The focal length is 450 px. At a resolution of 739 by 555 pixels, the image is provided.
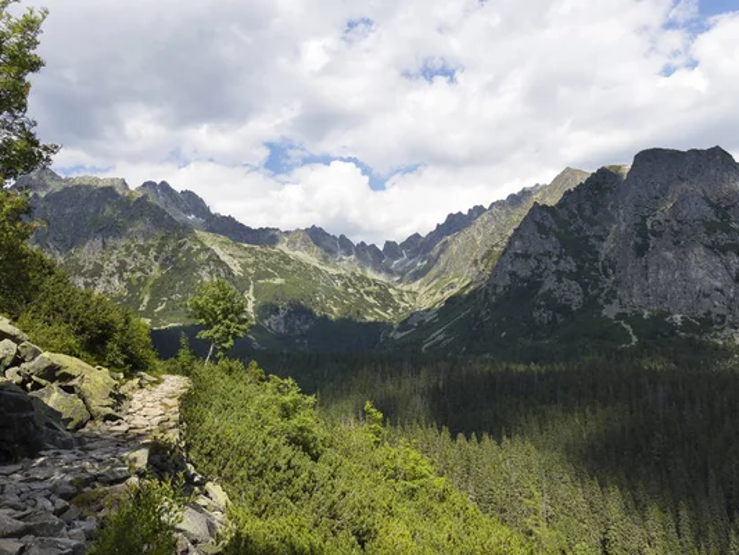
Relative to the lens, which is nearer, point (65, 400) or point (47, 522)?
point (47, 522)

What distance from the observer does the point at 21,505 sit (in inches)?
448

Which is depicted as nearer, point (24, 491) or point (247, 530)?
point (24, 491)

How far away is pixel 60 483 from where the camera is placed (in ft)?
42.8

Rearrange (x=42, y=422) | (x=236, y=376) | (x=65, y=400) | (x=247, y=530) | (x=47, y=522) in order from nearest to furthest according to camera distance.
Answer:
(x=47, y=522) < (x=247, y=530) < (x=42, y=422) < (x=65, y=400) < (x=236, y=376)

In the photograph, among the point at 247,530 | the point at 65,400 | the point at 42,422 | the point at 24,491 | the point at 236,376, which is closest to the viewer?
the point at 24,491

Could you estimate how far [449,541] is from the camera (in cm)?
2597

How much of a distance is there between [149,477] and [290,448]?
1038 cm

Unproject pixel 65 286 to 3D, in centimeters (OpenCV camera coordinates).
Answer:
(-2433, 71, 3623)

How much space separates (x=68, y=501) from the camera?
1248 centimetres

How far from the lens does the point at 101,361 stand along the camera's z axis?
107 feet

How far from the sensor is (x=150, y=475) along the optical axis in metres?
15.1

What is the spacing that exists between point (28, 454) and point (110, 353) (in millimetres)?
18996

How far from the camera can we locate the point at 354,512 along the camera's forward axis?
21.9 m

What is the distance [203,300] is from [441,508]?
3522 cm

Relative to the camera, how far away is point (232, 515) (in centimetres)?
1629

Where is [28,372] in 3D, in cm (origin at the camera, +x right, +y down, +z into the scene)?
(-1628, 452, 2160)

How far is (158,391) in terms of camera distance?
101ft

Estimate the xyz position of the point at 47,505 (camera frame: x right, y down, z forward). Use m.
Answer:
(-8.22, 5.82, 11.57)

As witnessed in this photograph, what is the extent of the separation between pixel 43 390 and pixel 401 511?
20998 mm

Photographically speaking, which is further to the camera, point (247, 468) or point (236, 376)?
point (236, 376)

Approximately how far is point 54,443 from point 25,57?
1453 cm

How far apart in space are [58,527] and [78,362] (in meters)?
17.6
